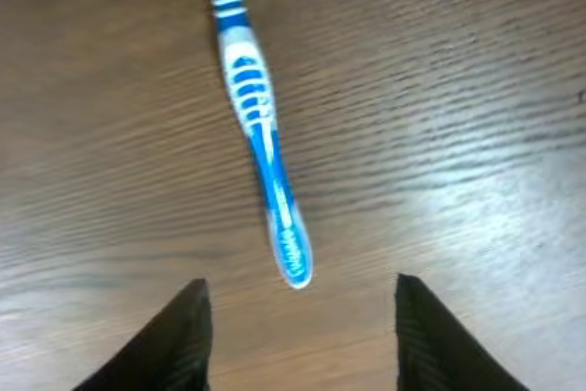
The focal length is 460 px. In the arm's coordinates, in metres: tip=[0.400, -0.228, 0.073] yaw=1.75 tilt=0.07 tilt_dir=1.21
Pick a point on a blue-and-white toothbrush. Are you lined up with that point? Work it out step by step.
Blue-and-white toothbrush: at (247, 77)
Spot straight below the gripper: (278, 135)
Offset right in the picture ≈ -0.011 m
Offset up in the picture ≈ 0.023 m
Picture right, in the arm's axes = (cos(yaw), sin(yaw)) = (cos(1.75), sin(1.75)) = (-0.178, 0.984)
Picture up, in the arm's axes = (-sin(yaw), cos(yaw)) = (-0.984, -0.178)
Move = offset right × picture right + offset up × picture up = -0.011 × (-0.178, 0.984) + 0.023 × (-0.984, -0.178) = (-0.021, -0.015) m
Target = tip + move = (0.400, -0.228) + (-0.021, -0.015) = (0.379, -0.243) m
Length of the move = √((-0.021)² + (-0.015)²) = 0.026 m
Lined up (within 0.02 m)? 0.026 ≥ 0.02, so no
